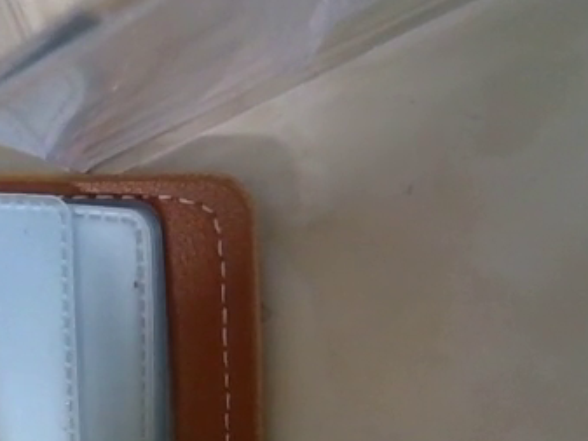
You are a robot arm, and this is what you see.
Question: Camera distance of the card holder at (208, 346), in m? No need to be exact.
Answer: About 0.08 meters from the camera.

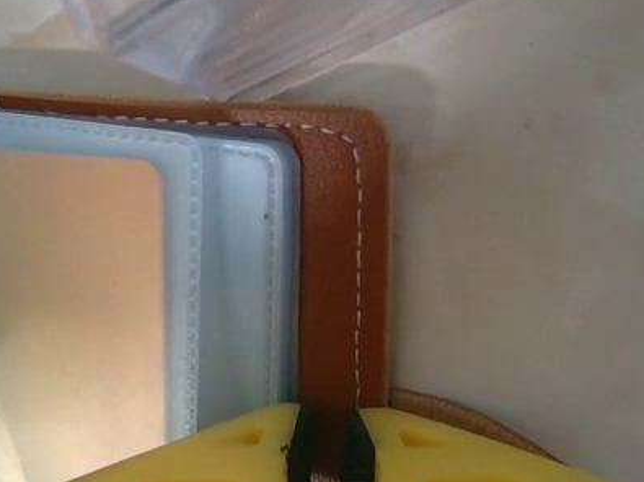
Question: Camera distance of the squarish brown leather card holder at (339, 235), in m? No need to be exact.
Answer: About 0.08 meters from the camera.

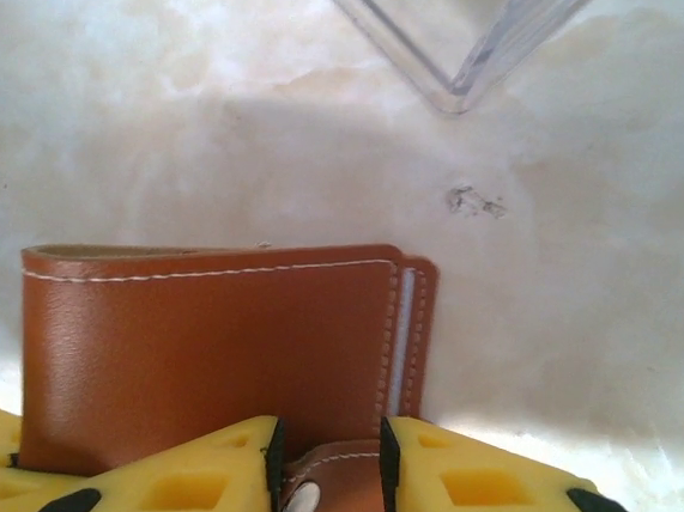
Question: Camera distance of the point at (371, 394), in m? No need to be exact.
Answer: About 0.10 meters from the camera.

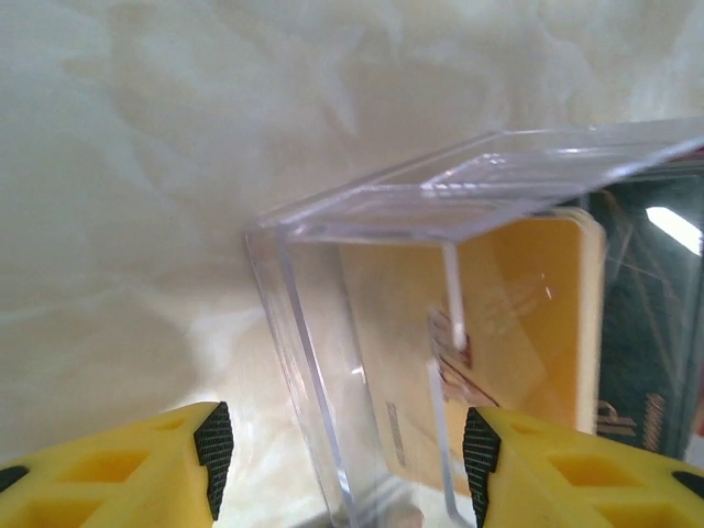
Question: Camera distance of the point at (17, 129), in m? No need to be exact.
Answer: About 0.07 meters from the camera.

